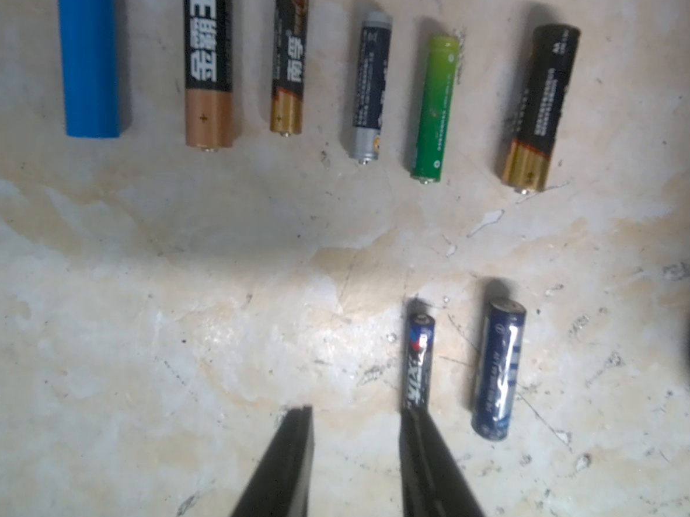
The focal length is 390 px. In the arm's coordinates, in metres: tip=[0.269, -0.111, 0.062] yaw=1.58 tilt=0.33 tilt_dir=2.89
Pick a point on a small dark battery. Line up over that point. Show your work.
Small dark battery: pixel (421, 323)
Spot straight below the gripper: (355, 328)
Offset right in the image ≈ 0.023 m
Offset up in the image ≈ 0.004 m
Image right, in the arm's axes = (cos(yaw), sin(yaw)) = (cos(1.58), sin(1.58)) = (-0.009, 1.000)
Image up, in the arm's axes = (-sin(yaw), cos(yaw)) = (-1.000, -0.009)
Move = offset right × image right + offset up × image up = 0.023 × (-0.009, 1.000) + 0.004 × (-1.000, -0.009) = (-0.004, 0.023) m
New position = tip + move = (0.269, -0.111) + (-0.004, 0.023) = (0.265, -0.088) m
Length of the move = √((-0.004)² + 0.023²) = 0.023 m
Lined up before the move (within 0.02 m)? 0.023 ≥ 0.02, so no
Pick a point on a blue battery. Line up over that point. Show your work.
Blue battery: pixel (86, 7)
Spot straight below the gripper: (355, 328)
Offset right in the image ≈ -0.075 m
Offset up in the image ≈ 0.100 m
Image right, in the arm's axes = (cos(yaw), sin(yaw)) = (cos(1.58), sin(1.58)) = (-0.009, 1.000)
Image up, in the arm's axes = (-sin(yaw), cos(yaw)) = (-1.000, -0.009)
Move = offset right × image right + offset up × image up = -0.075 × (-0.009, 1.000) + 0.100 × (-1.000, -0.009) = (-0.099, -0.076) m
New position = tip + move = (0.269, -0.111) + (-0.099, -0.076) = (0.170, -0.187) m
Length of the move = √((-0.099)² + (-0.076)²) = 0.125 m
Lined up before the move (within 0.02 m)? 0.125 ≥ 0.02, so no
